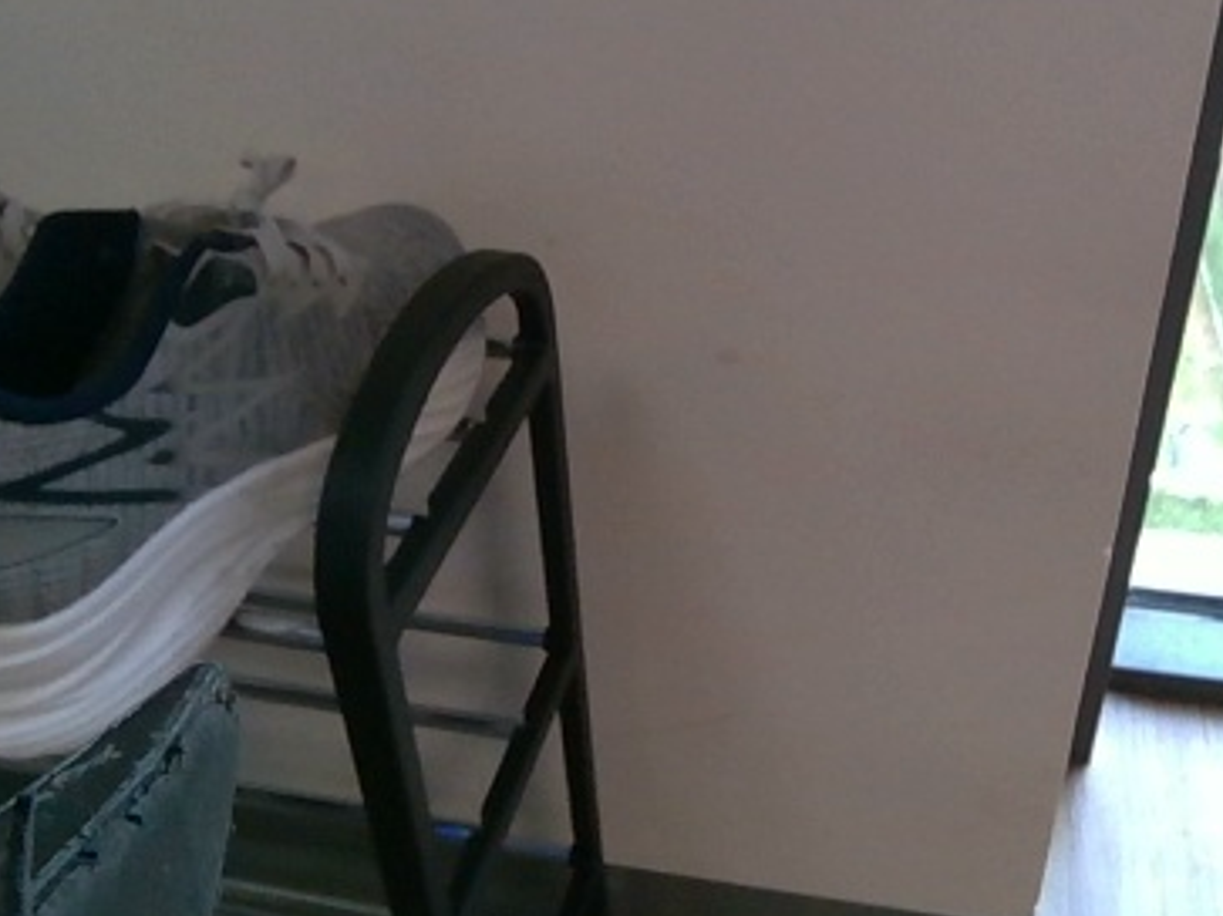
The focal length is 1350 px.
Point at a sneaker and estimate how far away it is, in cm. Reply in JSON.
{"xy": [82, 476], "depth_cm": 35.4}
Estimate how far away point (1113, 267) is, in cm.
55.4
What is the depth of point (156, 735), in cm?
8.6
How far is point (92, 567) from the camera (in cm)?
36.1
